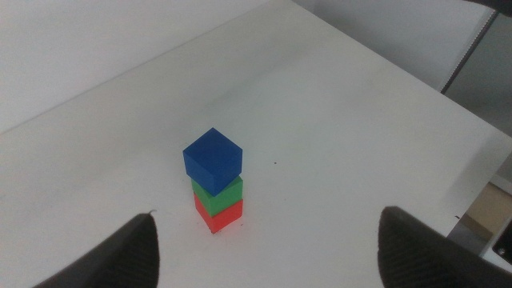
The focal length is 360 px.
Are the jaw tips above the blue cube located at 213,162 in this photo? no
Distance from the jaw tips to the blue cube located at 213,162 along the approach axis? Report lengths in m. 0.277
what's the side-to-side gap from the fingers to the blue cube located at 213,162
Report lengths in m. left by 0.053
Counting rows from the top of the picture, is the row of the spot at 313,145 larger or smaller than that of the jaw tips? smaller
